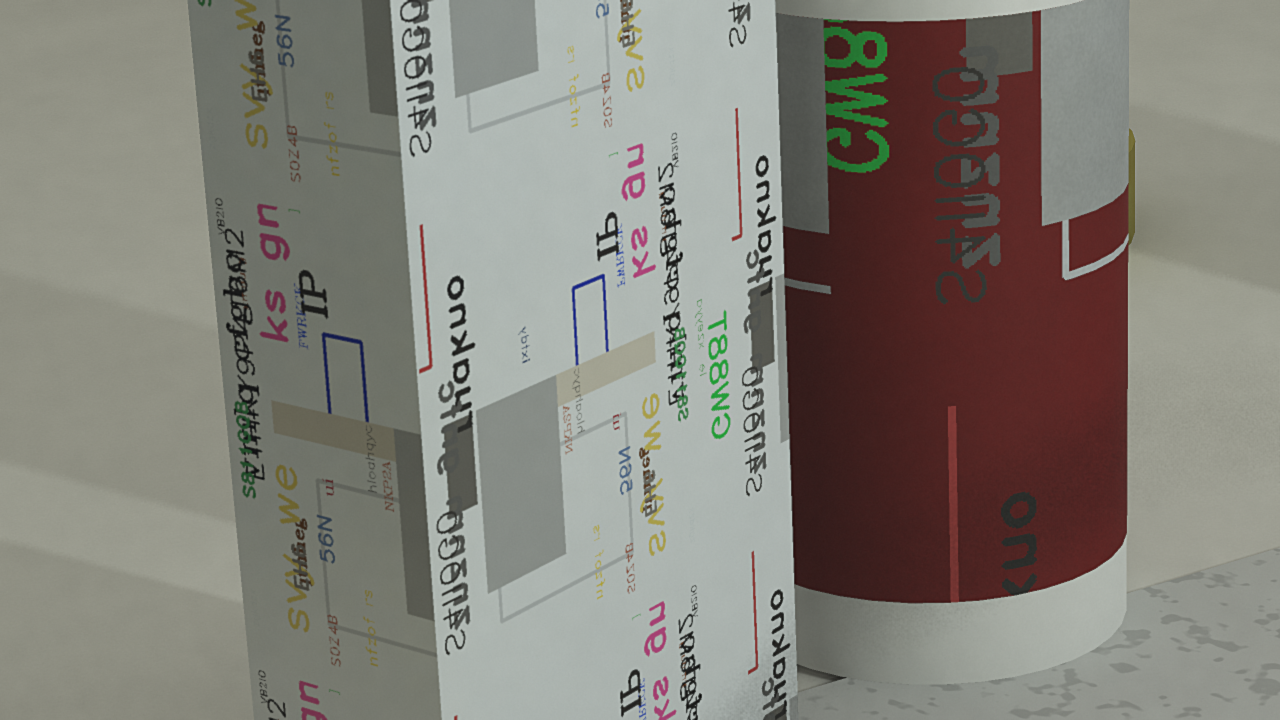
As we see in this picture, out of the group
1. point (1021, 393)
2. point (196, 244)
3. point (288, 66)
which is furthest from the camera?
point (196, 244)

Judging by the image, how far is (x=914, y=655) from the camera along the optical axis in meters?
0.530

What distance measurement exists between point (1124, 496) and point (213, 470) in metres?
0.204

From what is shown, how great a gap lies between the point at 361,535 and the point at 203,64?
6.9 cm

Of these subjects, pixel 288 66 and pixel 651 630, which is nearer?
pixel 288 66

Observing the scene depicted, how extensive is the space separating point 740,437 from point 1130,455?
0.175m

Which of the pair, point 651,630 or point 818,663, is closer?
point 651,630

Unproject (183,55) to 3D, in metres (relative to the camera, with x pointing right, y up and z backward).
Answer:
(-0.151, 0.101, -1.035)

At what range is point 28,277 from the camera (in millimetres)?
795

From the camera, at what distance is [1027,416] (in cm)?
51.9

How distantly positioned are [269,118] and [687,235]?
2.82 inches

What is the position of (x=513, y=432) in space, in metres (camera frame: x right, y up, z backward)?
(-0.018, -0.010, -0.438)

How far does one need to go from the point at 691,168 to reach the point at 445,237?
55mm

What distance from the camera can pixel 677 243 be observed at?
0.462 m

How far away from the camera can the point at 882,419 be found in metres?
0.518

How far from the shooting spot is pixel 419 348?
1.376 ft

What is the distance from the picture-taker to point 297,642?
45.0 cm

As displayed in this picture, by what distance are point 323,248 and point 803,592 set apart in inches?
5.67

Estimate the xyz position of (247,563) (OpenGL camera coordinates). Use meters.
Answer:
(-0.057, -0.029, -0.452)

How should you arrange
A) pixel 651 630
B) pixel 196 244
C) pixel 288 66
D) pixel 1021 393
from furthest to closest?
pixel 196 244 → pixel 1021 393 → pixel 651 630 → pixel 288 66

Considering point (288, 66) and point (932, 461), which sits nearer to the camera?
point (288, 66)

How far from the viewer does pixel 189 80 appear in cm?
99.9

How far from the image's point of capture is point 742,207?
0.474 meters
